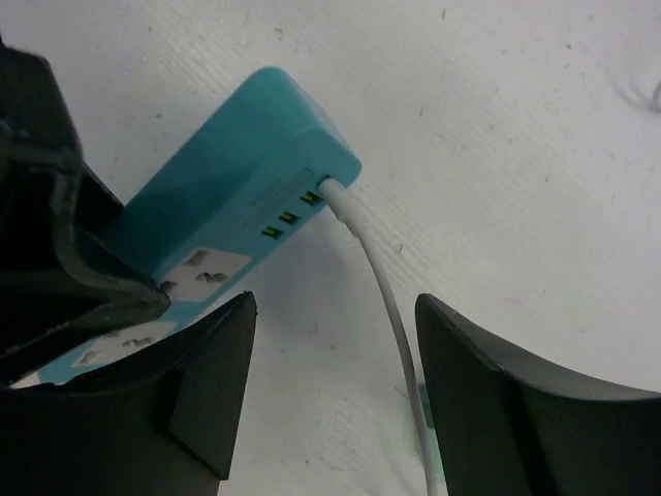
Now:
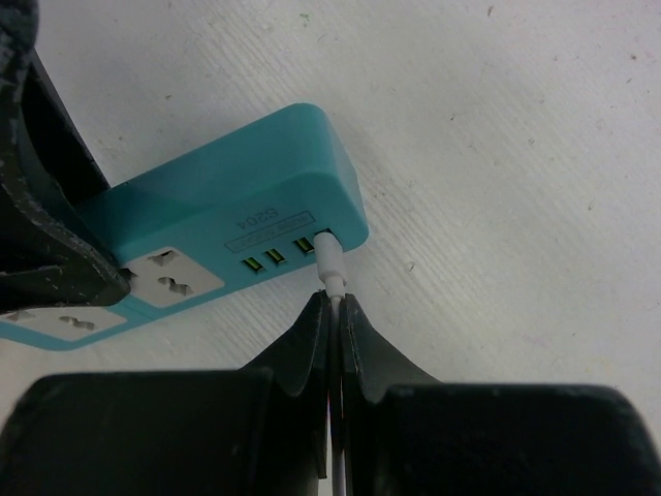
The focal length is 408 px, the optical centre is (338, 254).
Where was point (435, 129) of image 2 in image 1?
[407, 124]
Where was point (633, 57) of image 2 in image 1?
[568, 46]
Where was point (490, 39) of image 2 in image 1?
[446, 39]
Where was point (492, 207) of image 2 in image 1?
[464, 187]
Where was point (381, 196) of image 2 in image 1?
[366, 188]
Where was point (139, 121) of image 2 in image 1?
[134, 141]
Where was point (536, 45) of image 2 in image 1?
[487, 42]
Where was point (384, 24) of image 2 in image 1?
[352, 32]
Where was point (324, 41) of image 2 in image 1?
[300, 52]
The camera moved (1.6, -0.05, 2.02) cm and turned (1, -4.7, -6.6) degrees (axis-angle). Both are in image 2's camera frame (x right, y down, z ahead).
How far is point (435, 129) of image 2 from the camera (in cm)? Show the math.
Same point in image 1: (407, 124)
Lens distortion: small
Corrected for the turn = (407, 124) rotated by (-1, 4.7, 6.6) degrees = (456, 140)
Parallax in x = 456 − 435 = 21 px
Pixels from centre = 456 − 338 = 118 px
Depth = (focal length × move right − pixels from centre × move ahead) ÷ parallax = (408 × 1.6 − 118 × 2.02) ÷ 21 = (652.8 − 238.36) ÷ 21 = 414.44 ÷ 21 = 19.7 cm
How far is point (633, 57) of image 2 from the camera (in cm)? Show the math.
Same point in image 1: (568, 46)
Lens distortion: small
Corrected for the turn = (568, 46) rotated by (-1, 4.7, 6.6) degrees = (636, 75)
Parallax in y = 75 − 57 = 18 px
Pixels from centre = 75 − 254 = -179 px
Depth = (focal length × move down − pixels from centre × move ahead) ÷ parallax = (408 × (-0.05) − (-179) × 2.02) ÷ 18 = (-20.4 − (-361.58)) ÷ 18 = 341.18 ÷ 18 = 19.0 cm
